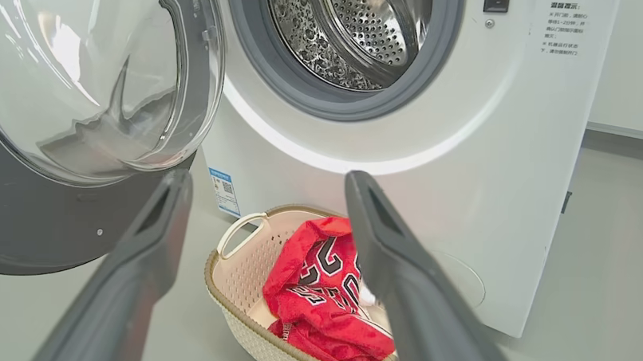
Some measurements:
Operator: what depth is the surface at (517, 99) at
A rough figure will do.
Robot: About 42 cm from the camera.
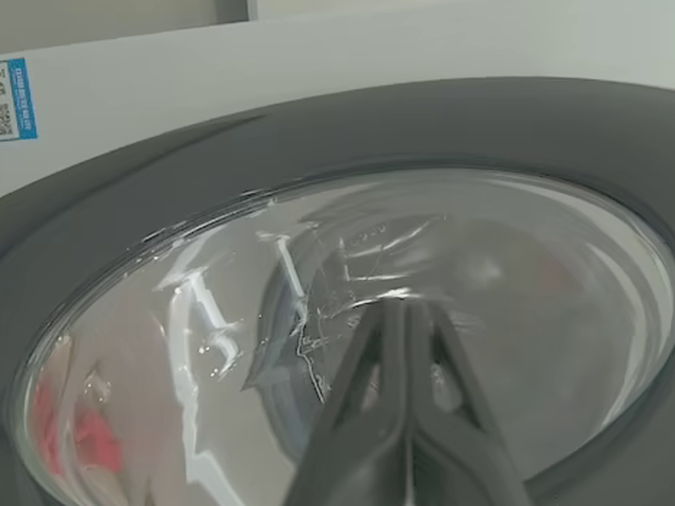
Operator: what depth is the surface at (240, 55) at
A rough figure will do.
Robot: About 50 cm from the camera.
